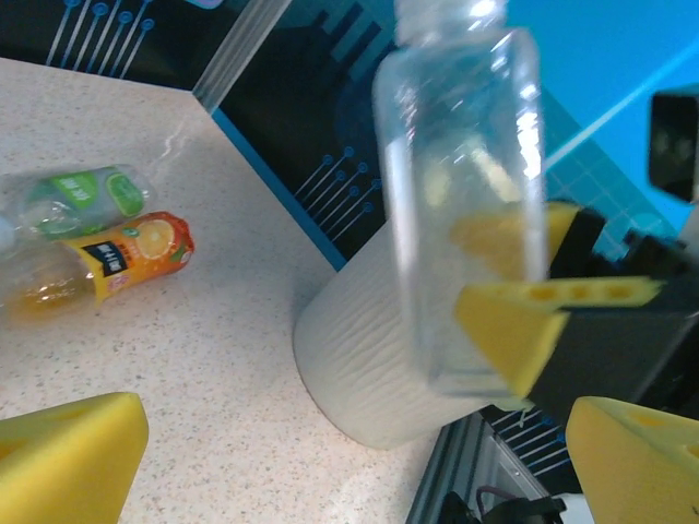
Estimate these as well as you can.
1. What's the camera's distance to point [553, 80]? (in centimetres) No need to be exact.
Around 58 cm.
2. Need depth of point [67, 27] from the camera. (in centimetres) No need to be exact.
Around 53 cm.
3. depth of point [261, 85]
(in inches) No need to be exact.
Around 30 in.
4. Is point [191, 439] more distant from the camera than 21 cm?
Yep.
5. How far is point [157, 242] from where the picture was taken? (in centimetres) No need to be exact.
Around 39 cm.
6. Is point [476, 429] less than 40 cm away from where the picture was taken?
Nope.
